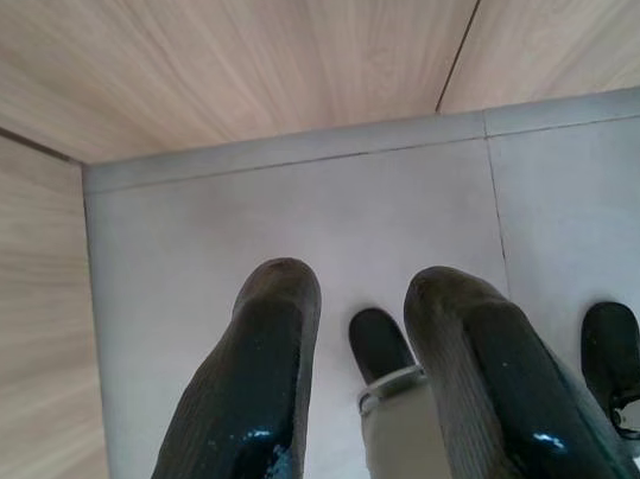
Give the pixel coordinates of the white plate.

I can't answer that: there isn't a white plate in the photo.

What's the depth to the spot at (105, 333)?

68.0 centimetres

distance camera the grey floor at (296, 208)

66.5 centimetres

